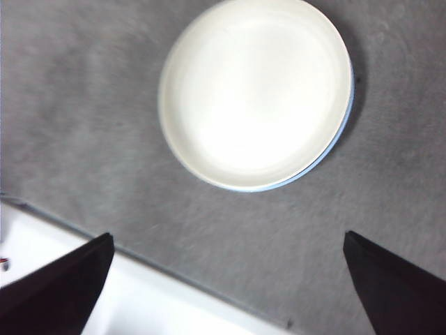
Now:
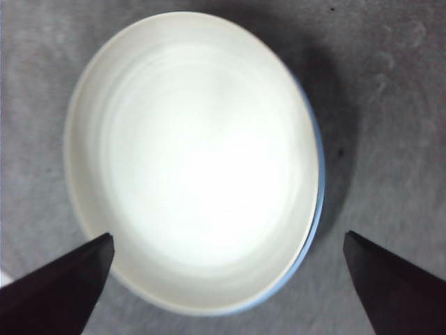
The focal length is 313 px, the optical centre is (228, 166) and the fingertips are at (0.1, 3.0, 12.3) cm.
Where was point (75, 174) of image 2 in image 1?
[166, 106]
